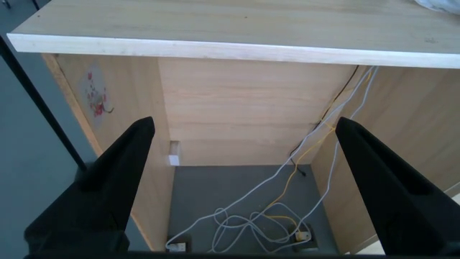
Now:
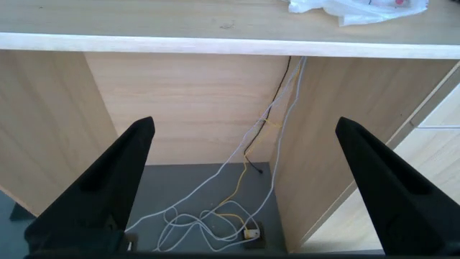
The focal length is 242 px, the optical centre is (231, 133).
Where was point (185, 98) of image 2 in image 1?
[247, 101]
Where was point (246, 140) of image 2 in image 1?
[295, 143]
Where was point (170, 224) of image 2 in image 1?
[222, 225]
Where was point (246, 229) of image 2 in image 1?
[298, 231]
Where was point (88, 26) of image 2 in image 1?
[332, 40]
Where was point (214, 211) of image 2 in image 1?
[264, 213]
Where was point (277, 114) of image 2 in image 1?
[332, 118]
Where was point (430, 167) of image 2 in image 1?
out of view
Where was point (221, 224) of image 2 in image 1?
[271, 226]
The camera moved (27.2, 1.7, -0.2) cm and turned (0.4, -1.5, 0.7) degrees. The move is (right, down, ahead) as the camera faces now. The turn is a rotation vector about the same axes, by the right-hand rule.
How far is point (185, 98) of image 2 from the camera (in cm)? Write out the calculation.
In image 1: (247, 101)
Lens distortion: small
Without the rotation = (247, 101) rotated by (-0.4, 1.5, -0.7) degrees = (253, 102)
Parallax in x = 253 - 185 = 68 px
Pixels from centre = 253 - 231 = 22 px
Depth = (focal length * move right - pixels from centre * move ahead) / parallax = (242 * 27.2 - 22 * (-0.2)) / 68 = (6582.4 - (-4.4)) / 68 = 6586.8 / 68 = 96.9 cm
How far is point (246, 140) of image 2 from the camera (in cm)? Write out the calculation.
In image 1: (295, 143)
Lens distortion: small
Without the rotation = (295, 143) rotated by (-0.4, 1.5, -0.7) degrees = (302, 144)
Parallax in x = 302 - 246 = 56 px
Pixels from centre = 302 - 231 = 71 px
Depth = (focal length * move right - pixels from centre * move ahead) / parallax = (242 * 27.2 - 71 * (-0.2)) / 56 = (6582.4 - (-14.2)) / 56 = 6596.6 / 56 = 117.8 cm
